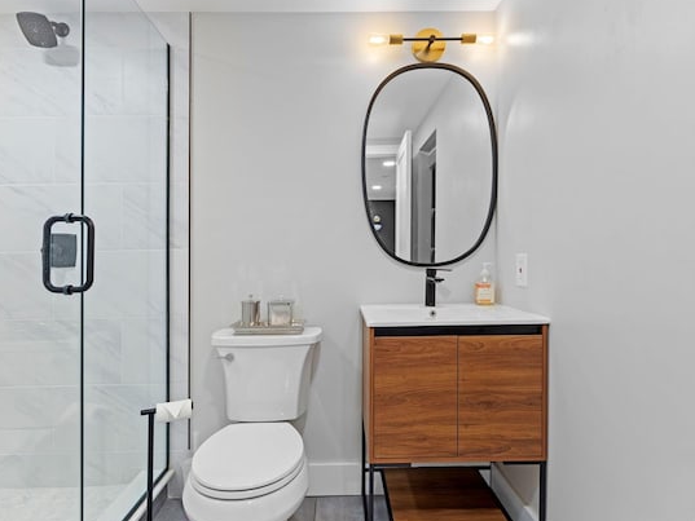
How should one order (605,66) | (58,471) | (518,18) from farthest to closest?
(518,18) → (58,471) → (605,66)

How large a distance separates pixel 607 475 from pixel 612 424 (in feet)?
0.48

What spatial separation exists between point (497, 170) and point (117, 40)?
166cm

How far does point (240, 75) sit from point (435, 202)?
3.56ft

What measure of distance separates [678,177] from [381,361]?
3.32ft

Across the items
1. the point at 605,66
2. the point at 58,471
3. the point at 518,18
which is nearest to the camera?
the point at 605,66

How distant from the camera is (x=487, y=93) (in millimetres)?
2239

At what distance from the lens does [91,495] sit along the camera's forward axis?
1.64 m

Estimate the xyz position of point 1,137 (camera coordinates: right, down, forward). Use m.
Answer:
(-1.04, -0.37, 1.48)

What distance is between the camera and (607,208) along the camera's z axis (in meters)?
1.25

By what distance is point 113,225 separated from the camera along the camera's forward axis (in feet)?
5.97

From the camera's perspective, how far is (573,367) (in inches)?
56.7

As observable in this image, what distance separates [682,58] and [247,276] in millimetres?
1791

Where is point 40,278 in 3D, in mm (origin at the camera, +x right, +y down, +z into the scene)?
(-937, 56, 1493)

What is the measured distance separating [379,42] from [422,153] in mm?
544

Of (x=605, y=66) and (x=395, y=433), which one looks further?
(x=395, y=433)

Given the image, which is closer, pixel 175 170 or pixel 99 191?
pixel 99 191

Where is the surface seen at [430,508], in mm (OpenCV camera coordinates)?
(334, 998, 1884)

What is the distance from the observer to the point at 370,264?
2.24 meters

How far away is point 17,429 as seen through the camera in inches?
59.6

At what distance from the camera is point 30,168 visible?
1.54 m

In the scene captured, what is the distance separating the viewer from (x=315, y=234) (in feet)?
7.36
